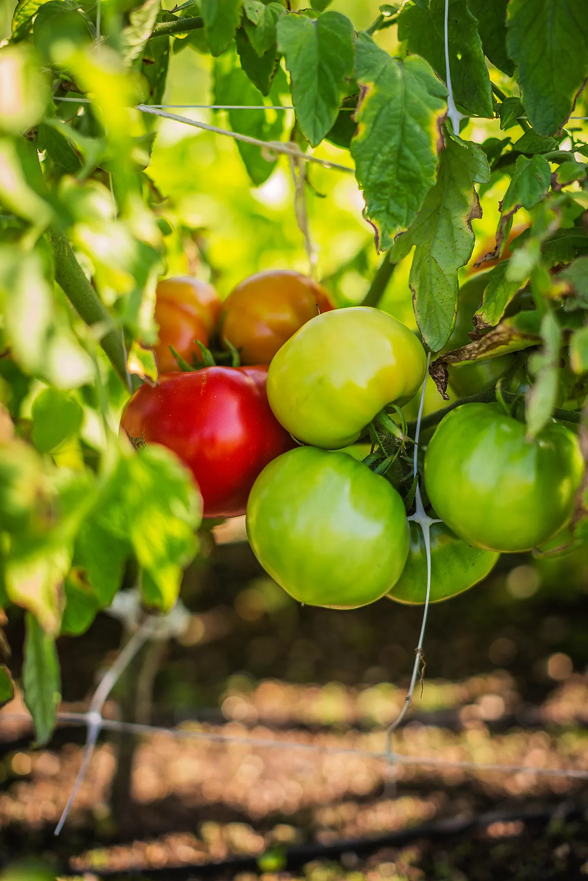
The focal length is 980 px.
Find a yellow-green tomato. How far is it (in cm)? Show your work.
Location: (328, 528)
Edge pixels: (262, 471), (392, 586)
Size in the image = √((392 − 262)² + (586 − 471)²) = 174 px
True size ≈ 8.0 cm
Distance = focal length × true size / size in the image = 980 × 8.0 / 174 = 45.1 cm
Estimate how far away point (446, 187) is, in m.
0.468
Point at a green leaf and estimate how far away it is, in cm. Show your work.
Location: (396, 137)
Edge pixels: (387, 248), (396, 58)
Size in the image = √((396 − 387)² + (248 − 58)²) = 190 px
True size ≈ 8.5 cm
Distance = focal length × true size / size in the image = 980 × 8.5 / 190 = 43.8 cm
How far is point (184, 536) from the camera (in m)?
0.361
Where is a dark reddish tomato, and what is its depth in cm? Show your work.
Location: (211, 430)
Edge pixels: (145, 384), (263, 467)
Size in the image = √((263 − 145)² + (467 − 384)²) = 144 px
True size ≈ 7.4 cm
Distance = focal length × true size / size in the image = 980 × 7.4 / 144 = 50.4 cm
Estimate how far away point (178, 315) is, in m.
0.592
